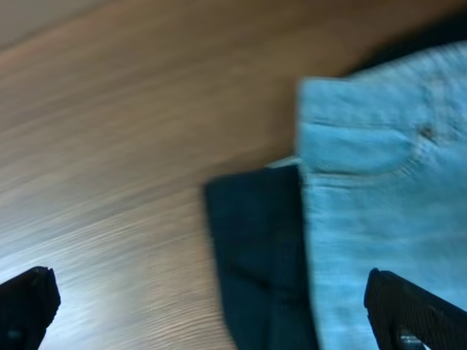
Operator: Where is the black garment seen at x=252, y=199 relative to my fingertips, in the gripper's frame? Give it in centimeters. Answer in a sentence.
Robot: The hand-frame displacement from the fingertips to the black garment seen at x=252, y=199 is 3.3 cm right, 7.5 cm down and 17.2 cm forward.
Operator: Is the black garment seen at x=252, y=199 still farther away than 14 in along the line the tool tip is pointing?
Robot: nope
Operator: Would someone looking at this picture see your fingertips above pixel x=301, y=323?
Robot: Yep.
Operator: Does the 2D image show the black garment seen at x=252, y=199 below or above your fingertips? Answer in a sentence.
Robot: The black garment seen at x=252, y=199 appears above the fingertips in the 2D image.
